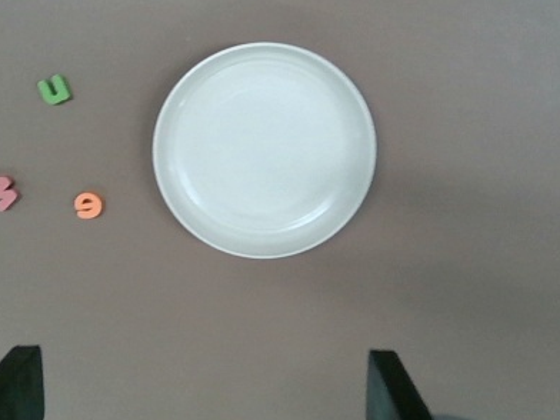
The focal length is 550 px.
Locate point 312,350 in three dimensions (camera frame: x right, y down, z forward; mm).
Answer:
(32, 143, 585)

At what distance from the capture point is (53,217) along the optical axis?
53.2 centimetres

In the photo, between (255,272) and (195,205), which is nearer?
(195,205)

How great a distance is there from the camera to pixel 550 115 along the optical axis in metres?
0.519

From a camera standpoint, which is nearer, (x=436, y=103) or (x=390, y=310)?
(x=436, y=103)

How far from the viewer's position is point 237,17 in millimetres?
480

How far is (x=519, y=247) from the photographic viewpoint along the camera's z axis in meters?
0.557

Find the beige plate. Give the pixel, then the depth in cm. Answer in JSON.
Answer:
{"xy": [265, 149], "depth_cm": 51.2}

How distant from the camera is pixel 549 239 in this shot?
55.6 centimetres

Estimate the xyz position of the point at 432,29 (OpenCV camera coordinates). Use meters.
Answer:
(0.136, -0.162, 0.490)

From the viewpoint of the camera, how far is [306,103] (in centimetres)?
49.8

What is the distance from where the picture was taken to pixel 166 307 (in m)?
0.565

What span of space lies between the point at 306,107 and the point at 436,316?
9.90 inches

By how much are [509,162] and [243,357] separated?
1.070ft

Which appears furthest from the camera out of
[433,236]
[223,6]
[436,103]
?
[433,236]

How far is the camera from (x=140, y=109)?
1.648 ft

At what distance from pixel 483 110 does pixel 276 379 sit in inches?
13.34

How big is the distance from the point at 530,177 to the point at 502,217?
46mm
